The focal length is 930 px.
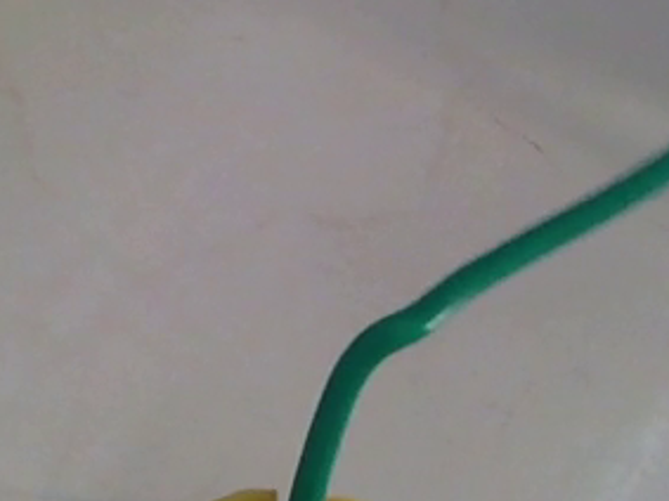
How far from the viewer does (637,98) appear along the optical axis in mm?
359

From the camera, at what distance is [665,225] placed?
35.1 cm

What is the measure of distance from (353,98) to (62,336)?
0.132m

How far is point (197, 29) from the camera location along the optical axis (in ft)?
1.090

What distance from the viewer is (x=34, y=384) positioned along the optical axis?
299mm

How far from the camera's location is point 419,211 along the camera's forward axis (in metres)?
0.335

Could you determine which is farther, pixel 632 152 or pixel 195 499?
pixel 632 152

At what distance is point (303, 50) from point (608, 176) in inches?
4.83

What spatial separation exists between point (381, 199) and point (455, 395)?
72 mm

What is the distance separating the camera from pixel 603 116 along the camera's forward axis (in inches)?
13.98

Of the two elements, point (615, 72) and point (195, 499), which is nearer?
point (195, 499)

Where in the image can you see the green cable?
(594, 211)

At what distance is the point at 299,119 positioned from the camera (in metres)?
0.333

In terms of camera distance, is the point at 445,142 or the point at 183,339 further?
the point at 445,142

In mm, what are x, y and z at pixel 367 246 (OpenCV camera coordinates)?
(11, -2, 329)

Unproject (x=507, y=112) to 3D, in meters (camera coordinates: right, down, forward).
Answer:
(0.064, -0.052, 0.348)

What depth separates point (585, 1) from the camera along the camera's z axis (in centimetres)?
36.3

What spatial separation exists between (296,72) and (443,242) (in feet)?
0.266
